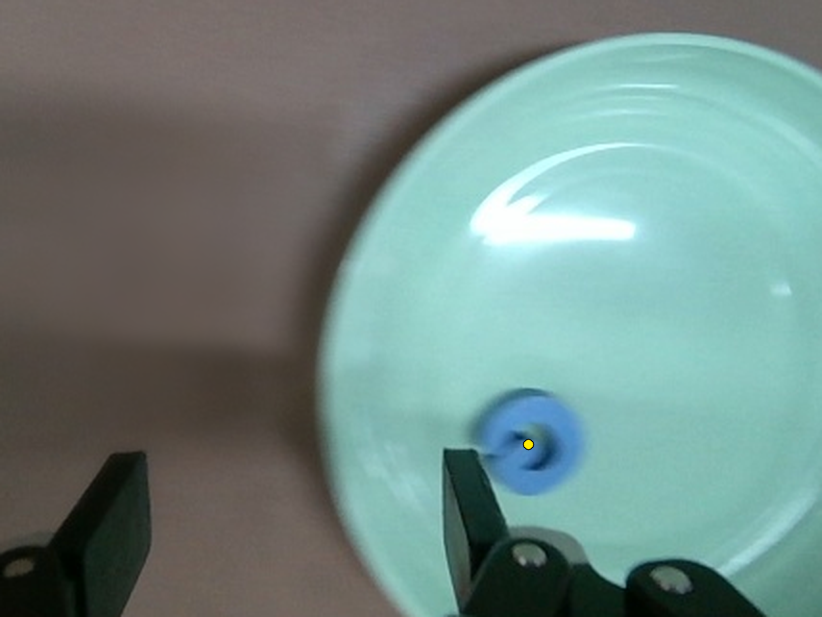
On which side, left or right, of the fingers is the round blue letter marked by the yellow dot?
Right
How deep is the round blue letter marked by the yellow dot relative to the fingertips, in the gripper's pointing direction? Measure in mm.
~62 millimetres
